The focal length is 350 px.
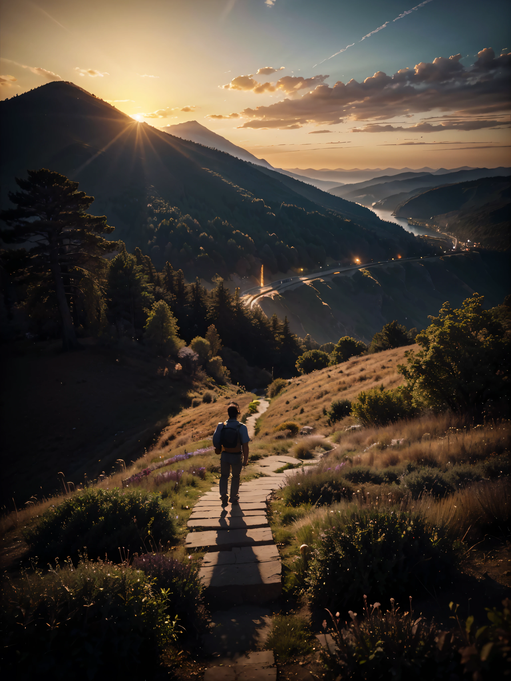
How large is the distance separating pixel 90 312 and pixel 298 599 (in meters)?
29.5

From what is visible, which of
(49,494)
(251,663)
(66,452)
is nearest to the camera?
(251,663)

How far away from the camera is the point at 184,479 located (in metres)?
7.99

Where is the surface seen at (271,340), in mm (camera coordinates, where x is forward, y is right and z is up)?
(68062, 3094, 49)

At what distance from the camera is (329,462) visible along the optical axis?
8.40 meters

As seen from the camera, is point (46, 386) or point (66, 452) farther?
point (46, 386)

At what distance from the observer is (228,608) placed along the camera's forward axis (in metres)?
3.97

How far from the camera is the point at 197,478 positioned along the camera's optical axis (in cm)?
830

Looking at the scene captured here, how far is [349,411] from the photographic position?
17.1 metres

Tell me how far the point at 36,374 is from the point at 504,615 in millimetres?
31013

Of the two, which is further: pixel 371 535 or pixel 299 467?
pixel 299 467

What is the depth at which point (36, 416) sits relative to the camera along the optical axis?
77.0 ft

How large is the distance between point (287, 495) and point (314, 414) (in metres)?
13.3

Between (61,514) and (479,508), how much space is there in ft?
19.8

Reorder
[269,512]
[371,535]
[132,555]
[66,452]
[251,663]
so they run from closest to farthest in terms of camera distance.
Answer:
[251,663], [371,535], [132,555], [269,512], [66,452]

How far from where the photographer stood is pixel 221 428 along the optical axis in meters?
6.56

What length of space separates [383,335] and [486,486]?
45.8 m

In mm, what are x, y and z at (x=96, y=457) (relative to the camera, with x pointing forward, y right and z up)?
(21172, -9742, -7196)

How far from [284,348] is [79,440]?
4922cm

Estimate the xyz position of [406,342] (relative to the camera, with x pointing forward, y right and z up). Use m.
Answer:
(46.81, 20.50, -0.30)

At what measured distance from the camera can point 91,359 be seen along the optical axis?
30.5 meters

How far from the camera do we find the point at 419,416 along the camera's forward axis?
1216cm

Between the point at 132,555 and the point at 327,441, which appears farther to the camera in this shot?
the point at 327,441
